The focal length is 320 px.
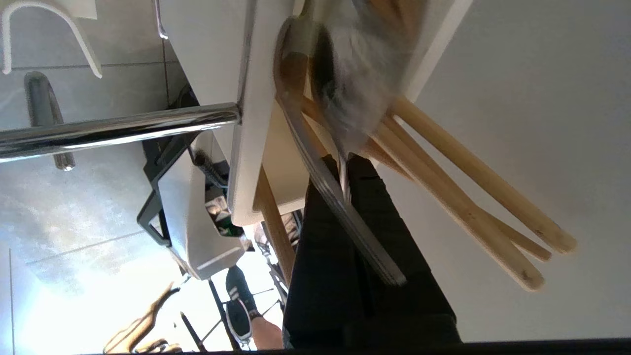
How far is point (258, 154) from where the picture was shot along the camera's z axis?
0.11 metres

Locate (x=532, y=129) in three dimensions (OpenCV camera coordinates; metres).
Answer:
(0.090, -0.021, 0.129)

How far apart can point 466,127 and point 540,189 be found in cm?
4.2

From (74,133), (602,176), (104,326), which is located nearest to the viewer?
(74,133)

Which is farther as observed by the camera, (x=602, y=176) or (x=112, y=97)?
(x=112, y=97)

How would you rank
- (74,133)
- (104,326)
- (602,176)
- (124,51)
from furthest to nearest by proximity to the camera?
(104,326)
(124,51)
(602,176)
(74,133)

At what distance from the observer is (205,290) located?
159.9cm

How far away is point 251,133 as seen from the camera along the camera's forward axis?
0.347 feet

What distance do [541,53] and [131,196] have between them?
40.03 inches

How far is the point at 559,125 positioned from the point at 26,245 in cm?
116.2

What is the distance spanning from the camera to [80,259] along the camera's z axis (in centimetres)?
100.1

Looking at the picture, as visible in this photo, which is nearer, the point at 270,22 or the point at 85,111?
the point at 270,22

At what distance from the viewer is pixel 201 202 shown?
2.260ft

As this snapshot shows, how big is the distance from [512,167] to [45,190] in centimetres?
97.1

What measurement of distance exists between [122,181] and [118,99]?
287 mm

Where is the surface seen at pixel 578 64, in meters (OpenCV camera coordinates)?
(0.093, -0.041, 0.110)

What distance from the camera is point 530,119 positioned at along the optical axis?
0.13m

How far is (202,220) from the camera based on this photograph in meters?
0.74

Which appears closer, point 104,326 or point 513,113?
point 513,113

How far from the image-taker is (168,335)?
1808 mm

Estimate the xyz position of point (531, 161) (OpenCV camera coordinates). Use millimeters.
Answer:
(92, -8, 133)

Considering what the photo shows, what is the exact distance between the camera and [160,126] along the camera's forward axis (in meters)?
0.09

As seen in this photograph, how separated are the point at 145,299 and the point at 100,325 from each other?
0.691 ft
